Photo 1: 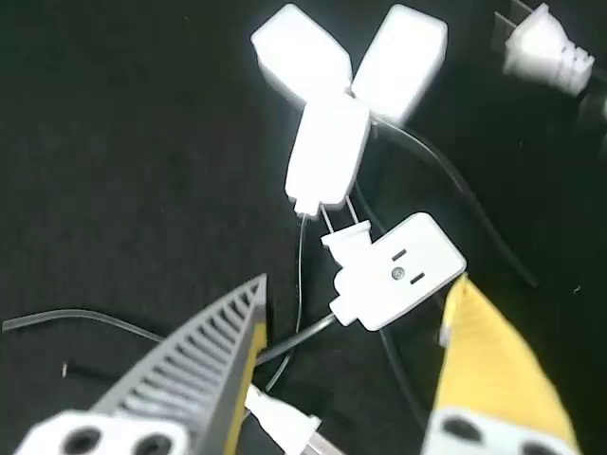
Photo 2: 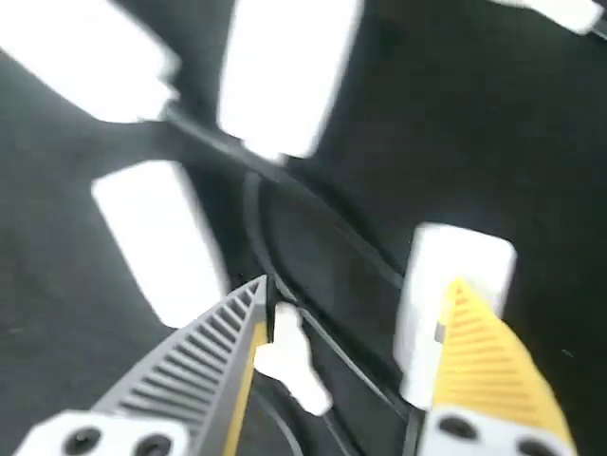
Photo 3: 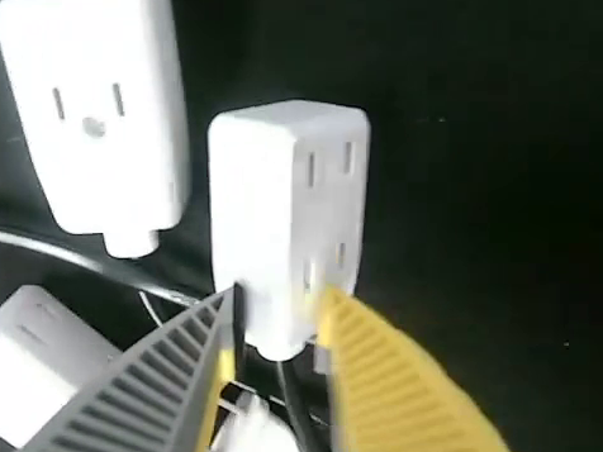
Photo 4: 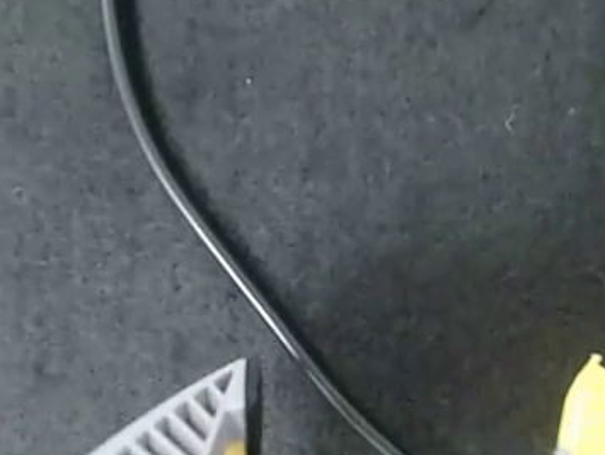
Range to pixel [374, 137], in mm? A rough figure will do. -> 139mm
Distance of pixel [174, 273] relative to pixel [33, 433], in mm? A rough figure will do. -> 42mm
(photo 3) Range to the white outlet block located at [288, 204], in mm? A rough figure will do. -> 100mm
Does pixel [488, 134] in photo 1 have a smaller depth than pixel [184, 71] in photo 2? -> no
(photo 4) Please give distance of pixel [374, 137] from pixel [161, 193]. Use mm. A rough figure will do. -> 40mm
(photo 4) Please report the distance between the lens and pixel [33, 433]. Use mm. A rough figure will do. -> 146mm
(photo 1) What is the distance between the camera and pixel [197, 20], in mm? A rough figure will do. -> 267mm
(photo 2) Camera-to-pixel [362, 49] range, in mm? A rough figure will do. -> 131mm
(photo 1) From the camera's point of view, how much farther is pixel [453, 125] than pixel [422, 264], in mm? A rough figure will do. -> 41mm
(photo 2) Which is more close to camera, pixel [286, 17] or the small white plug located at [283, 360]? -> pixel [286, 17]
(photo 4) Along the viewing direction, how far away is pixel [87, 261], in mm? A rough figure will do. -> 143mm
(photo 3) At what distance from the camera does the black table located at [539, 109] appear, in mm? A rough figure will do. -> 120mm
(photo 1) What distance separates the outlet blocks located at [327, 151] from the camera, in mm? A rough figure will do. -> 202mm
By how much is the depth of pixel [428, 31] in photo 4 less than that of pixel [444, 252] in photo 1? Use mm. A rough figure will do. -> 50mm
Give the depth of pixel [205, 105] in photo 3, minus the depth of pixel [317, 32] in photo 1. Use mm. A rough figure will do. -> -104mm
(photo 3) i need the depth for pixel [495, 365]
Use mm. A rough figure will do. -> 142mm
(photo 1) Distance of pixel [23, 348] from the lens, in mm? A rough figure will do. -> 221mm
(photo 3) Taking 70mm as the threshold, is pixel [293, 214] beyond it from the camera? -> yes
